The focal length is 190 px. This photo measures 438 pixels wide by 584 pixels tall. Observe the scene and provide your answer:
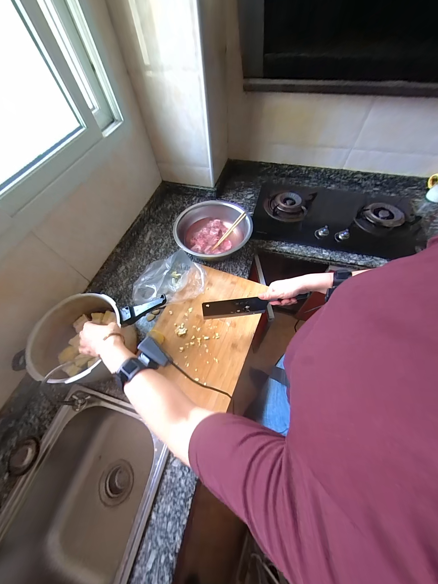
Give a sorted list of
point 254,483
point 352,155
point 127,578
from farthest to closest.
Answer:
point 352,155 > point 127,578 > point 254,483

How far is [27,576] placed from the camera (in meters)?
0.462

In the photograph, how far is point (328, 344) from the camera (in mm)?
244

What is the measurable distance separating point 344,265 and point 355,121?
1.843 ft

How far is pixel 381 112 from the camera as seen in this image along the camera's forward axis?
706mm

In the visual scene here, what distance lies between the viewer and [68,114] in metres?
0.557

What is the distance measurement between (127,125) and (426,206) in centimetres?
129.2

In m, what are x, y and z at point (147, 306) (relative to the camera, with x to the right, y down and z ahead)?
(-0.206, 0.041, 0.557)

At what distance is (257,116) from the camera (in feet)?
2.531

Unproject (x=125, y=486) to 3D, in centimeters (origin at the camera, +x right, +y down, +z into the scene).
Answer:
(-31.1, 64.5, 64.1)

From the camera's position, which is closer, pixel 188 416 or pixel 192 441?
pixel 192 441

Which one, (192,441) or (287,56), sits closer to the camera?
(192,441)

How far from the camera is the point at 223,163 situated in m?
1.045

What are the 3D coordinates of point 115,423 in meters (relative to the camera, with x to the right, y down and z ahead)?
(-0.384, 0.485, 0.714)

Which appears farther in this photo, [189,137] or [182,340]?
[189,137]

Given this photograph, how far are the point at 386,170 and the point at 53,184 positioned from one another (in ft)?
4.293

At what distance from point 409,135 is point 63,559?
175.7 centimetres

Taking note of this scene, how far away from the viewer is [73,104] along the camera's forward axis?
0.536 m

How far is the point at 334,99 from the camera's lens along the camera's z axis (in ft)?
2.290

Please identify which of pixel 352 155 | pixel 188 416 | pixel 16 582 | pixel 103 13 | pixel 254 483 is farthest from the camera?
pixel 352 155

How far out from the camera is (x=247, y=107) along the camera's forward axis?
74.2cm

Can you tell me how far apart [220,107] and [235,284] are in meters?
0.687

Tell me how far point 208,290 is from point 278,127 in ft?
2.475
